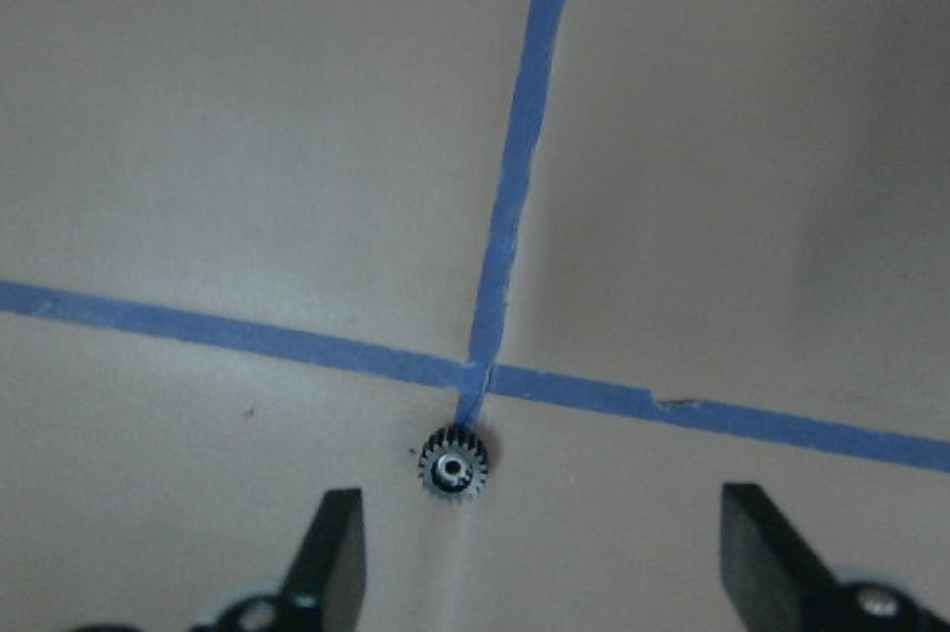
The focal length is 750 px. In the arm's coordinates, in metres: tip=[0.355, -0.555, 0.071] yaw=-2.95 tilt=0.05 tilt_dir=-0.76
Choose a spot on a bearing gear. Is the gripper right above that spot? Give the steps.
Bearing gear: pixel (454, 458)
Spot straight below the gripper: (529, 408)
Gap right in the image ≈ -0.023 m
Gap up in the image ≈ -0.014 m
Image right, in the arm's axes = (cos(yaw), sin(yaw)) = (cos(-2.95), sin(-2.95)) = (-0.982, -0.190)
Image up, in the arm's axes = (-sin(yaw), cos(yaw)) = (0.190, -0.982)
Move = gap right · image right + gap up · image up = -0.023 · (-0.982, -0.190) + (-0.014) · (0.190, -0.982) = (0.020, 0.018) m
Target = tip + move = (0.355, -0.555) + (0.020, 0.018) = (0.375, -0.537) m
Distance to move = √(0.020² + 0.018²) = 0.027 m
Lined up (within 0.02 m)? 0.027 ≥ 0.02, so no
